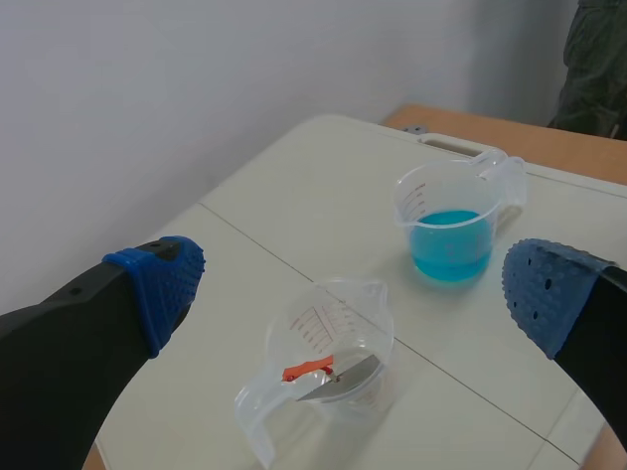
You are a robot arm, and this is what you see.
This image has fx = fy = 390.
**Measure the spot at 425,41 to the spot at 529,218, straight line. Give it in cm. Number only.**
80.0

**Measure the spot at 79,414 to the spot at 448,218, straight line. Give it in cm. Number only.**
37.9

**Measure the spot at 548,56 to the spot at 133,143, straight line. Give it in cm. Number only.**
169.0

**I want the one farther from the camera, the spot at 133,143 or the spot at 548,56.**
spot at 548,56

